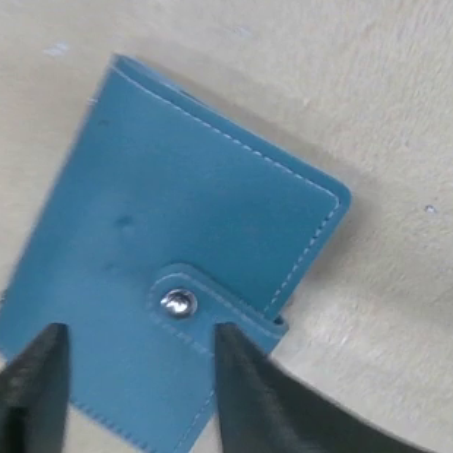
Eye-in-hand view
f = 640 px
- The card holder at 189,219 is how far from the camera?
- I'd say 0.178 m.
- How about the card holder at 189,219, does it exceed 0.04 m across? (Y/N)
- Y
